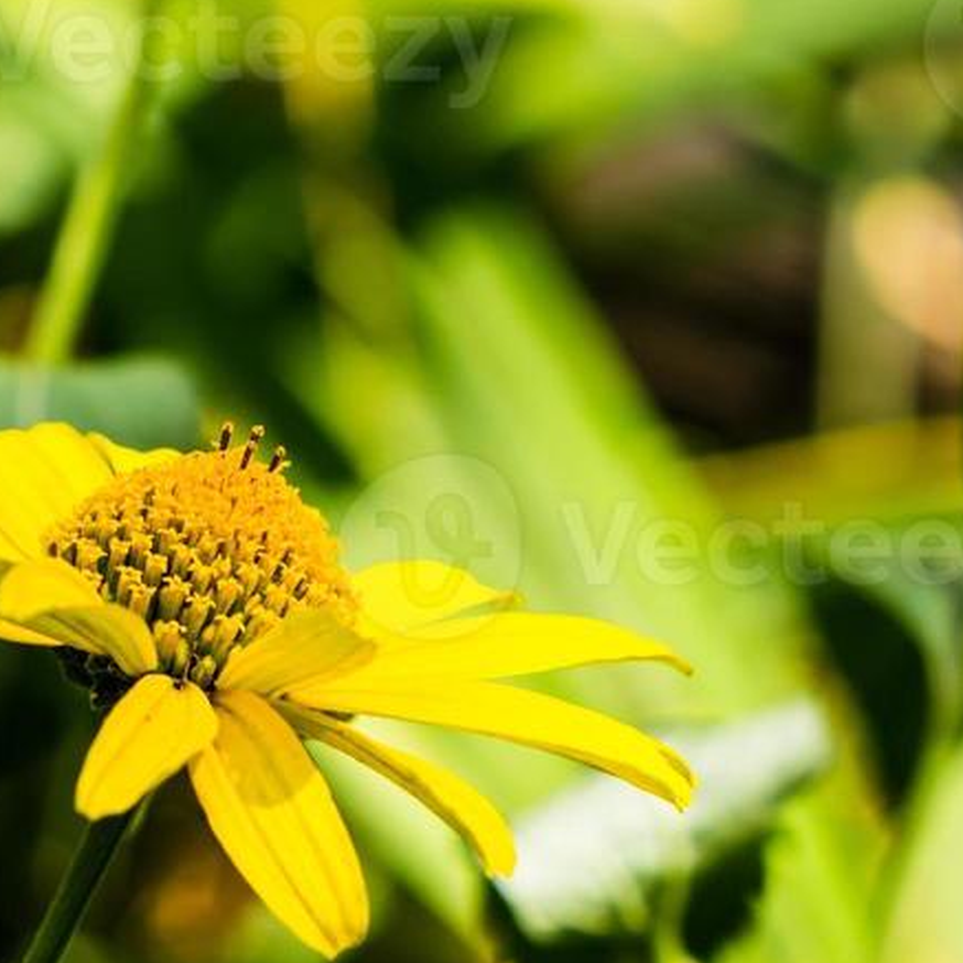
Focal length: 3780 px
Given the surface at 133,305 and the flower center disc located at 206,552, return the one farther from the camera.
The surface at 133,305

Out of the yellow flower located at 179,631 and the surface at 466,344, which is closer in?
The yellow flower located at 179,631

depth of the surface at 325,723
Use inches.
8.8 in

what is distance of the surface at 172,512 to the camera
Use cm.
23.3 cm

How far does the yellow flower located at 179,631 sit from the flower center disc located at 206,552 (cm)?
0.6 cm

